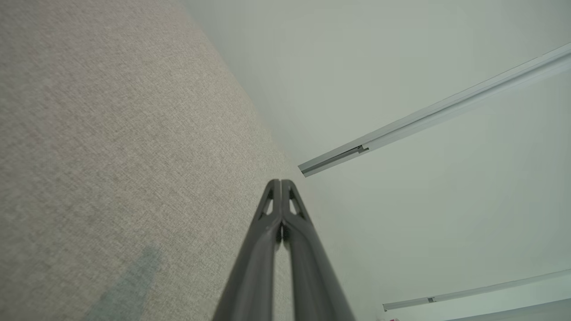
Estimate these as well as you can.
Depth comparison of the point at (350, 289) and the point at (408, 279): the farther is the point at (408, 279).
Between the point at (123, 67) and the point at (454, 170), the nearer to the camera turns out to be the point at (123, 67).
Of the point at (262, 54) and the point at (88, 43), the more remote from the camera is the point at (262, 54).
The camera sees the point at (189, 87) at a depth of 242 millimetres.
